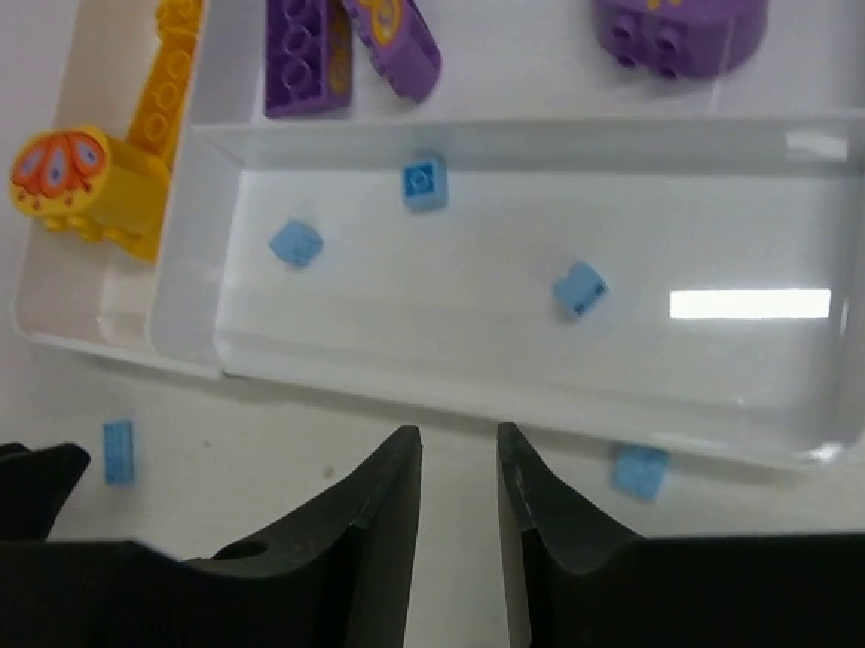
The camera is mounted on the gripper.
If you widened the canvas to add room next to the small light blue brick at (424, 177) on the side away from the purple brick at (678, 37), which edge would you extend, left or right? Left.
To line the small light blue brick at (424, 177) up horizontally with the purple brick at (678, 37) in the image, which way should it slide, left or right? Right.
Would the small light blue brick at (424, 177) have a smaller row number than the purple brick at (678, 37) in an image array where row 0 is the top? No.
